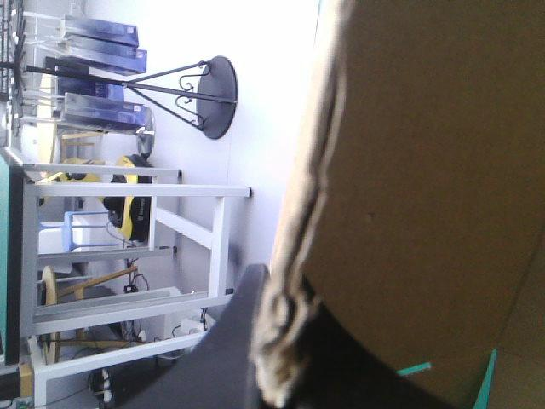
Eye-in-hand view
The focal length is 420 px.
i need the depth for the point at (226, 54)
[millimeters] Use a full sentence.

The z-distance from the camera to the point at (226, 54) is 2257mm.

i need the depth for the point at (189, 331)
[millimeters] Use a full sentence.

The z-distance from the camera to the point at (189, 331) is 2310mm.

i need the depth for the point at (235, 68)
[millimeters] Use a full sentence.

The z-distance from the camera to the point at (235, 68) is 2172mm.

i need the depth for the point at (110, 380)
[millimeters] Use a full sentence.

The z-distance from the camera to the point at (110, 380) is 2004mm.

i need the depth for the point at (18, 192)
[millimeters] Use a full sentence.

The z-distance from the camera to the point at (18, 192) is 1503mm.

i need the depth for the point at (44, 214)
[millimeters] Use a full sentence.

The z-distance from the camera to the point at (44, 214) is 4428mm.

